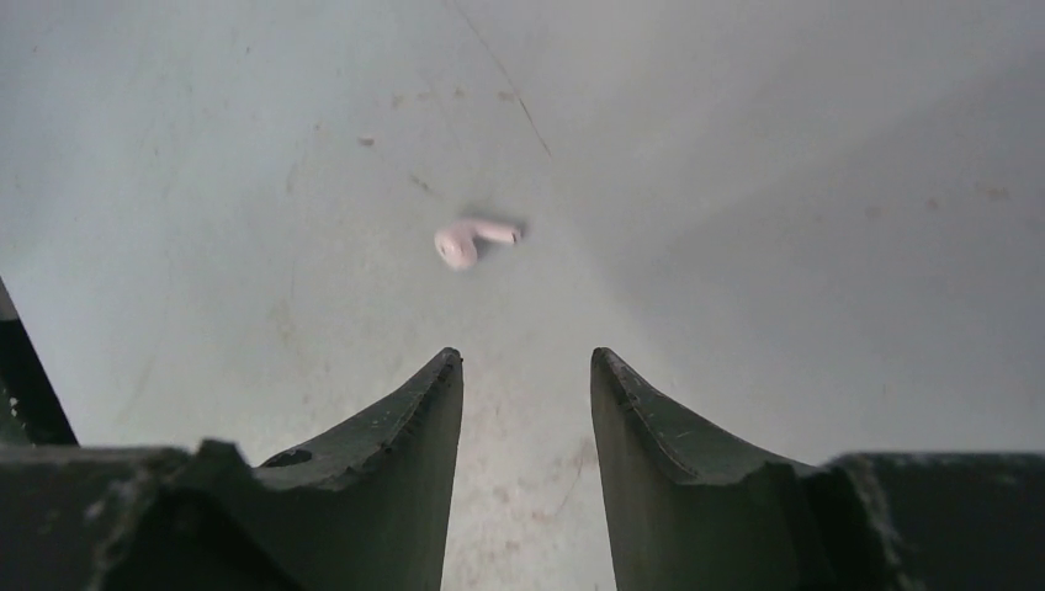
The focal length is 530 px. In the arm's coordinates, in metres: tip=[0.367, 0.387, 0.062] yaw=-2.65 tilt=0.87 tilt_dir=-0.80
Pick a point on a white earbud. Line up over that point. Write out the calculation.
White earbud: pixel (455, 239)
Where the gripper would land: (569, 336)
Gap right in the image ≈ -0.041 m
Gap up in the image ≈ 0.037 m
Image right, in the arm's axes = (cos(yaw), sin(yaw)) = (cos(-2.65), sin(-2.65)) = (-0.882, -0.472)
Image up, in the arm's axes = (-sin(yaw), cos(yaw)) = (0.472, -0.882)
Move = gap right · image right + gap up · image up = -0.041 · (-0.882, -0.472) + 0.037 · (0.472, -0.882) = (0.054, -0.013) m
Goal = tip + move = (0.367, 0.387) + (0.054, -0.013) = (0.421, 0.374) m
Length of the move = √(0.054² + (-0.013)²) = 0.056 m
Lined up to begin with (within 0.02 m)? 0.056 ≥ 0.02, so no
